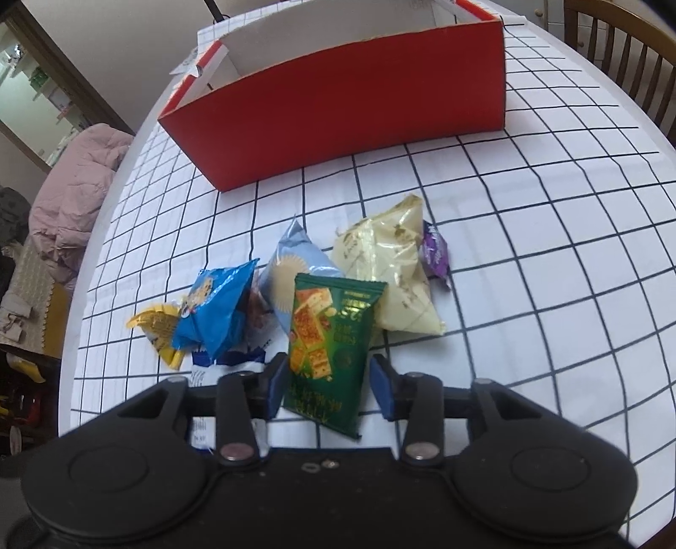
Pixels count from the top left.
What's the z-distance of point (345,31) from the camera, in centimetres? ~30.1 centimetres
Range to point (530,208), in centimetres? ~18.8 centimetres
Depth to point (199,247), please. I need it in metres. ~0.273 metres
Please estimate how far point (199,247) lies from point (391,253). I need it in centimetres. ~18.9 centimetres
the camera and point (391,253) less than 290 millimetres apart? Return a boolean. true
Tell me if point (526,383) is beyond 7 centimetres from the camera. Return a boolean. true
